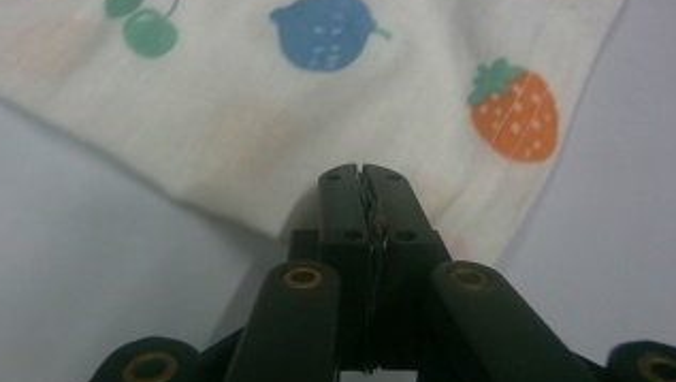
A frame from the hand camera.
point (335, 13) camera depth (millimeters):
138
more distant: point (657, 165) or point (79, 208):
point (657, 165)
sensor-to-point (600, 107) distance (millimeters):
135
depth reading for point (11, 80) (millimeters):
119
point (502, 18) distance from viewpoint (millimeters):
144
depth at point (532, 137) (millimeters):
128
